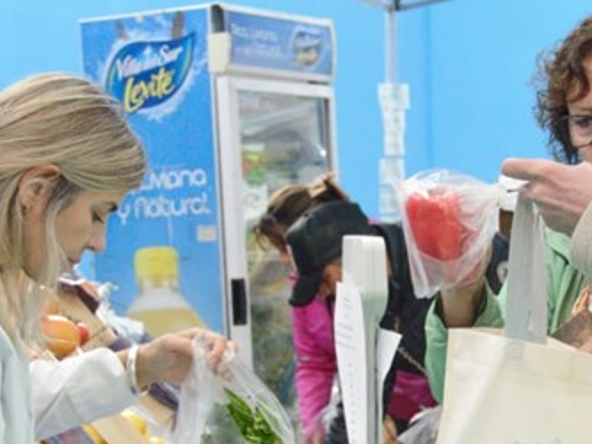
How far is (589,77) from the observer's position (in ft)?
7.37

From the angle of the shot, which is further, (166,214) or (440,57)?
(440,57)

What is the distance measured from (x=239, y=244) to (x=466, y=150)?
13.6 ft

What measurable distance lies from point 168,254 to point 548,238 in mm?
3829

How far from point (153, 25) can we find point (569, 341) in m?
4.41

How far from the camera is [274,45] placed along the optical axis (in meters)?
6.12

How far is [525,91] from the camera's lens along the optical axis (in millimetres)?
9484

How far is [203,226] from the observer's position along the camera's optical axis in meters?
5.92

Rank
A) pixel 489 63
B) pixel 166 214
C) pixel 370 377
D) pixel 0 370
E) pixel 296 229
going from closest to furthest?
1. pixel 0 370
2. pixel 370 377
3. pixel 296 229
4. pixel 166 214
5. pixel 489 63

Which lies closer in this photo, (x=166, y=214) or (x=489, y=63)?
(x=166, y=214)

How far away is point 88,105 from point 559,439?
788mm

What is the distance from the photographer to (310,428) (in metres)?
4.48

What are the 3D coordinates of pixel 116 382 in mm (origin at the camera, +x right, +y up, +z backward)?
(-303, -273, -2527)

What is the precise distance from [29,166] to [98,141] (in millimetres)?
100

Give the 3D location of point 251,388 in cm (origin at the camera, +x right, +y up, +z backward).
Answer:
(-7, -27, -244)

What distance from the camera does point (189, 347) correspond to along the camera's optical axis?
249 cm

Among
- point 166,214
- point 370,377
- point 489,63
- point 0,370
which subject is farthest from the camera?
point 489,63

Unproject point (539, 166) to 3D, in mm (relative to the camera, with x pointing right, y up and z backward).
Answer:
(265, 61, -1594)

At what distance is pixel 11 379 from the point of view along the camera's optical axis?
186 cm

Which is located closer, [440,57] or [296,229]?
[296,229]

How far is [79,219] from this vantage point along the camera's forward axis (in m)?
2.02

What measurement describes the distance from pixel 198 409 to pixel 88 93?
24.6 inches

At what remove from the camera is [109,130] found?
79.4 inches
